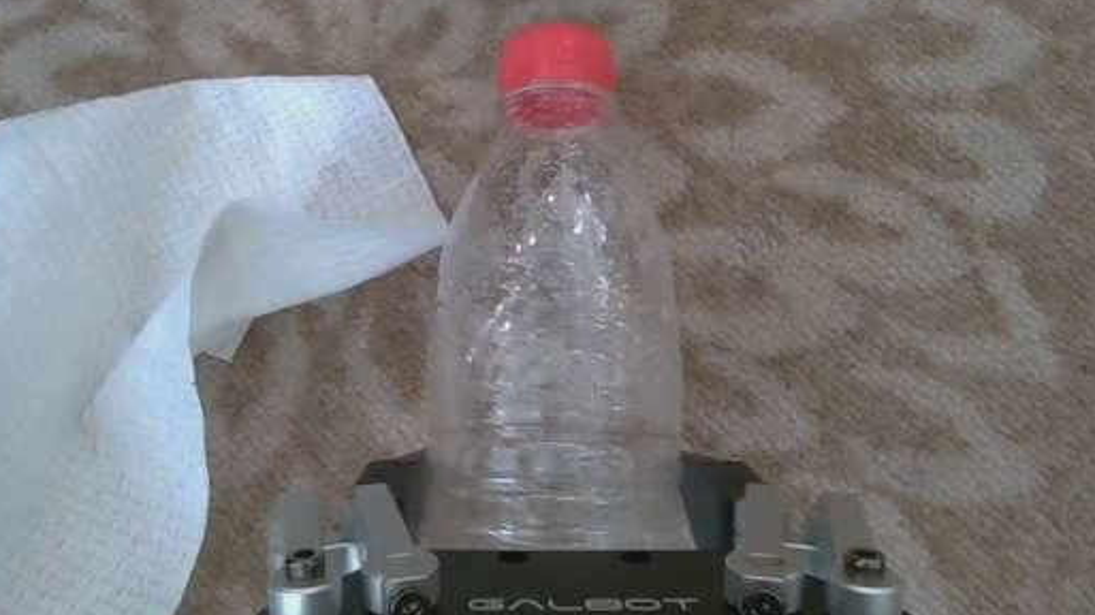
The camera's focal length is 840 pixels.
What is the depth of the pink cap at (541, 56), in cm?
23.0
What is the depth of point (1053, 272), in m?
0.248
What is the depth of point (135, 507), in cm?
22.8
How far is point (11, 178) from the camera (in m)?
0.214
